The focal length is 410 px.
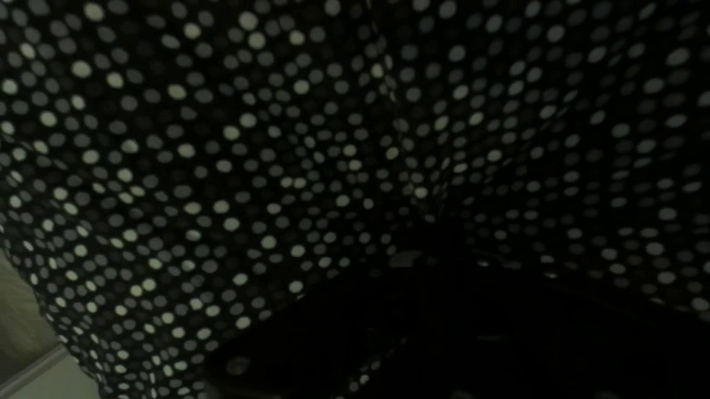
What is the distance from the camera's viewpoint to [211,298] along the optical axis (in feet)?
0.490

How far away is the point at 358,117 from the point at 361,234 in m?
0.042

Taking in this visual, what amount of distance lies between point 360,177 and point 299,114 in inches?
1.16

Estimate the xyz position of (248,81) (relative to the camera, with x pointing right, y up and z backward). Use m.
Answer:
(-0.035, 0.038, -0.130)

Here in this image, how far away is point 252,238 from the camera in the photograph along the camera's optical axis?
146mm

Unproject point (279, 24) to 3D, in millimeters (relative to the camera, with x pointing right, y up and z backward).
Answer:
(-24, 54, -125)

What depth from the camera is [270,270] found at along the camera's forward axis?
0.491 ft

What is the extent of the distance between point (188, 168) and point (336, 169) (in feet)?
0.162

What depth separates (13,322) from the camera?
3.872 feet

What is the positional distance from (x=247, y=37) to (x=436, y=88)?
6.0cm

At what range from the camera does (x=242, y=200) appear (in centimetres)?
14.2

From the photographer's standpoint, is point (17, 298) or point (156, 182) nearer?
point (156, 182)

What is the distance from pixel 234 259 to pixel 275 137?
4.7 centimetres

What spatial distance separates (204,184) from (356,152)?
0.053 m

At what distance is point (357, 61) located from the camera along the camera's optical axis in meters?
0.125

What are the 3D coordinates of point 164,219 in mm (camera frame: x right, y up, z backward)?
(-67, -6, -141)

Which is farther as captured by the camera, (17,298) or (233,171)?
(17,298)

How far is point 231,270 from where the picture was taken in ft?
0.484

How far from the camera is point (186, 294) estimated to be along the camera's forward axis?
14.8 centimetres

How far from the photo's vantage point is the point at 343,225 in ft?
0.487
